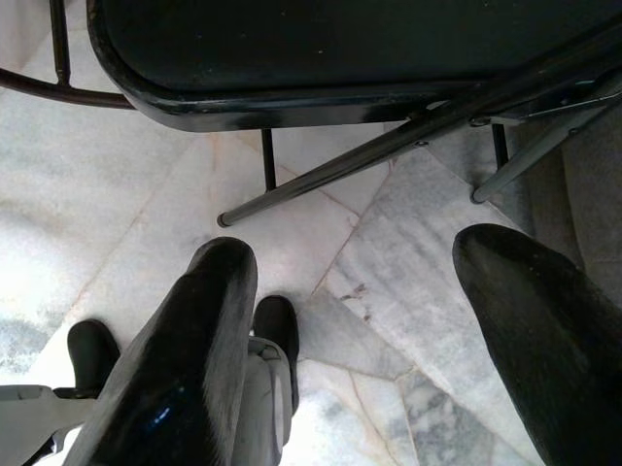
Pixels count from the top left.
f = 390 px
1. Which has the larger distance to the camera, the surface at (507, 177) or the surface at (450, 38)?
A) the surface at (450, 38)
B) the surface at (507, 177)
B
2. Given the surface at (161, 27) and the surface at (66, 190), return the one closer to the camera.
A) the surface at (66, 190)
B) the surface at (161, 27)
B
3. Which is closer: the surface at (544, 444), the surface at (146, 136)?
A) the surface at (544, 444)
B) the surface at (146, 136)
A
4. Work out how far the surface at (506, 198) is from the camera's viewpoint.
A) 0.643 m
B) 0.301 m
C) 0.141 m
A
